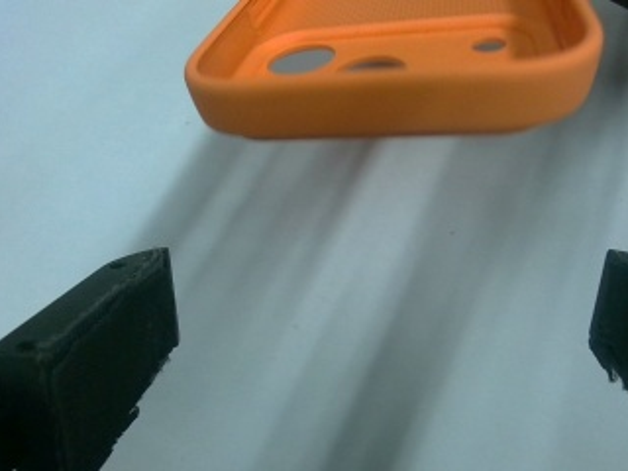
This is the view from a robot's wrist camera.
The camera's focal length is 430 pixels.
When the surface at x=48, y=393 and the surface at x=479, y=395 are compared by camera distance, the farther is the surface at x=479, y=395.
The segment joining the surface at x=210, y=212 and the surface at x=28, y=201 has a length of 8 centimeters.
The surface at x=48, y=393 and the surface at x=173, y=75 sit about 18 centimeters from each other.
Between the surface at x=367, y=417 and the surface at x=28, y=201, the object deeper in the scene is the surface at x=28, y=201.
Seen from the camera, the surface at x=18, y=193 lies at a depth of 19 centimeters.
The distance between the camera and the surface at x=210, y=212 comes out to 18 centimeters.
